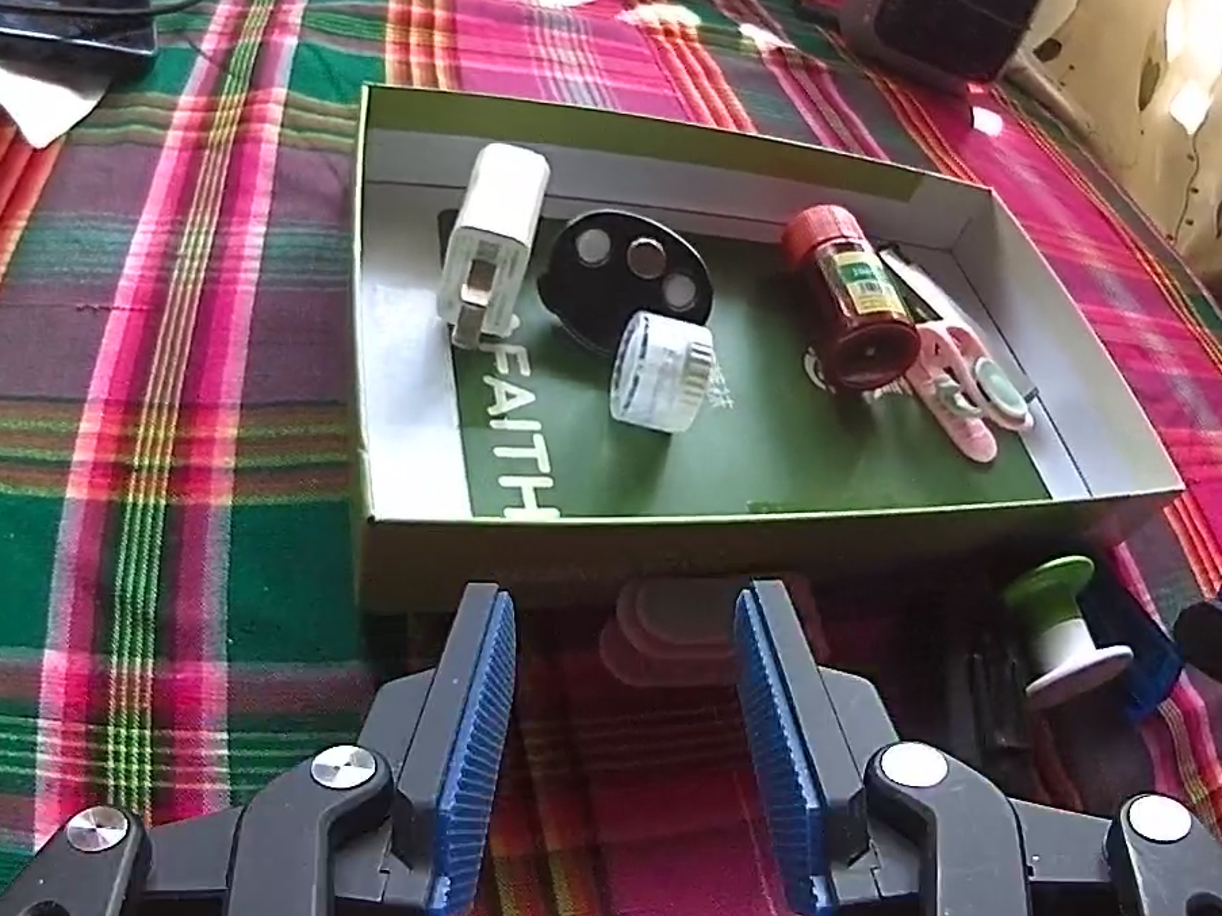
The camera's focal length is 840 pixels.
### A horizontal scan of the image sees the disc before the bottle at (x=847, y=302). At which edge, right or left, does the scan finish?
right

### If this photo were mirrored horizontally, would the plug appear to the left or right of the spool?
right

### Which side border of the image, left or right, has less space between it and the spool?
right

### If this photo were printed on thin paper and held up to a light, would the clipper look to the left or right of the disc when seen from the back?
left

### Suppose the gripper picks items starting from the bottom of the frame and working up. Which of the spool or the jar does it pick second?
the jar

